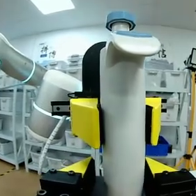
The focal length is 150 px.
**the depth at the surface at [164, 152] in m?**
1.54

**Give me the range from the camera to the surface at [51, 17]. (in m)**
2.30

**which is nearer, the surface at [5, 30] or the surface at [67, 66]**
surface at [67, 66]

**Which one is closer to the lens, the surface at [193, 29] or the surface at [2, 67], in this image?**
surface at [2, 67]

